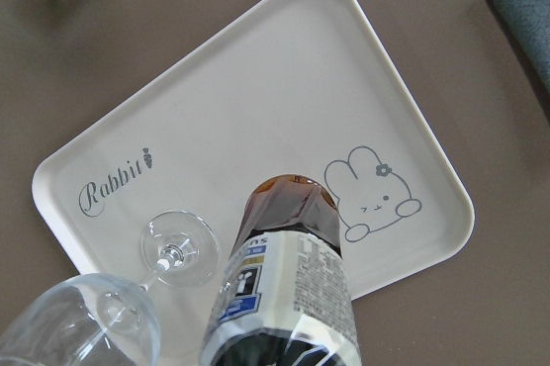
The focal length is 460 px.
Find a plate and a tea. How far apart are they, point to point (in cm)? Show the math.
Plate: at (313, 81), depth: about 32.9 cm
Tea: at (286, 279), depth: about 16.1 cm
Difference across the image: about 11.5 cm
Depth difference = 32.9 - 16.1 = 16.8 cm
Total distance = sqrt(difference across the image^2 + depth difference^2) = sqrt(11.5^2 + 16.8^2) = 20.4 cm
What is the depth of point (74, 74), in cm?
37.5
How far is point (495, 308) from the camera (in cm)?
33.5
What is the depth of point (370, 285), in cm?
35.3
